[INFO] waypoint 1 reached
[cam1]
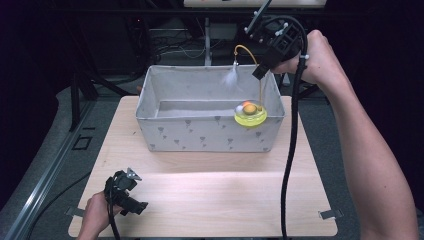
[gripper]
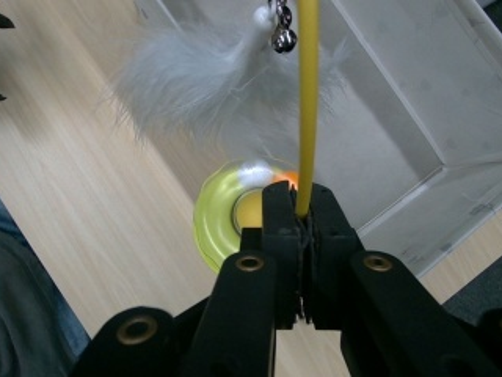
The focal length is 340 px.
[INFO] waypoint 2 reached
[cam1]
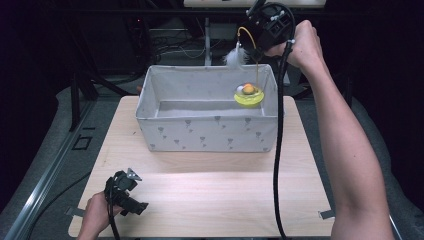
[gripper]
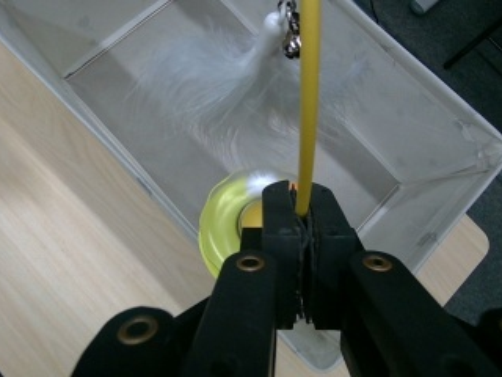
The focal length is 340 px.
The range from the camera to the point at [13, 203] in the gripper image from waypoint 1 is 0.467 m.
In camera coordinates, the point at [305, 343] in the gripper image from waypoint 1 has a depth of 0.475 m.
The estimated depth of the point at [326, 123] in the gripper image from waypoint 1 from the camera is 0.503 m.
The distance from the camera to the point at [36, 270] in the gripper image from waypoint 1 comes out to 0.477 m.
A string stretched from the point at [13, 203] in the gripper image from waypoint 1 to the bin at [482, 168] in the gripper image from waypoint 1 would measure 0.616 m.
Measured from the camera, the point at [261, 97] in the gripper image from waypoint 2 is 0.507 m away.
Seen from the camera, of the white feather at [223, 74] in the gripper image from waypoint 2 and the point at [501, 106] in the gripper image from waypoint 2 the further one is the point at [501, 106] in the gripper image from waypoint 2.
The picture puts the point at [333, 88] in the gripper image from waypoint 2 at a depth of 0.481 m.
